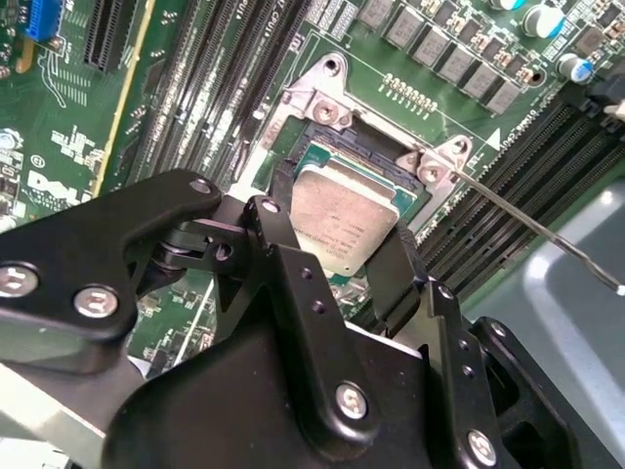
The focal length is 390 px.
Between point [102, 304] and point [580, 238], the one closer to the camera is point [102, 304].
Relative to the camera, point [515, 270] sits at a depth of 17.6 cm.
The cpu at [342, 220] appears at a camera distance of 14.8 cm.
From the viewpoint of this photo, point [492, 449] is 7.0 cm away.
